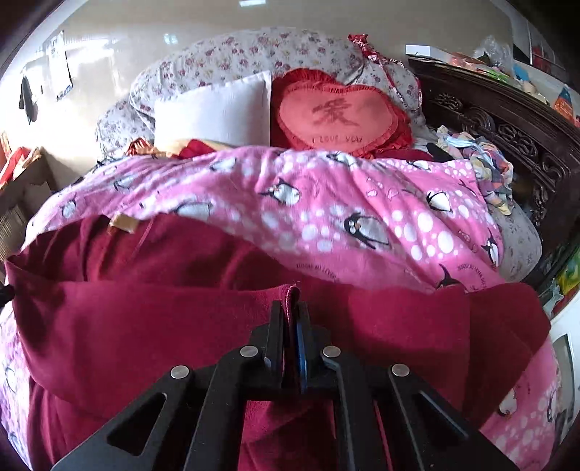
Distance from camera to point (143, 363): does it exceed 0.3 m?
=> nope
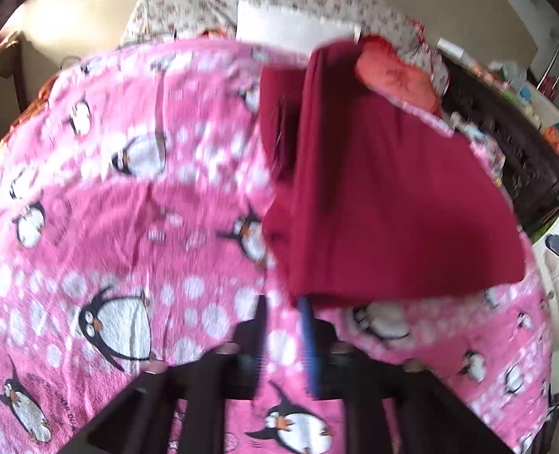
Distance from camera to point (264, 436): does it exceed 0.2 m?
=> nope
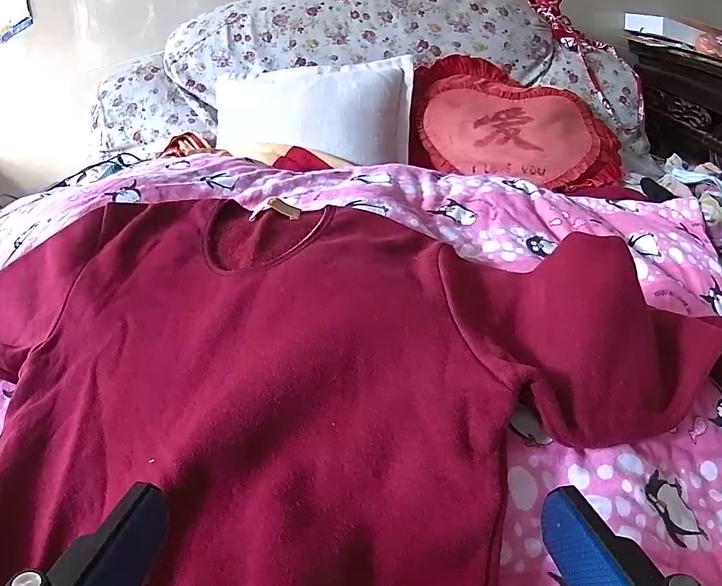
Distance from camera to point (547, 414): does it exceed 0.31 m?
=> nope
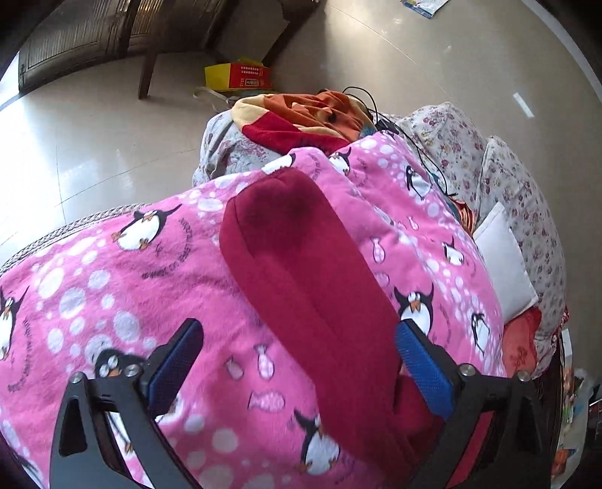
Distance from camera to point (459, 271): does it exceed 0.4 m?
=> nope
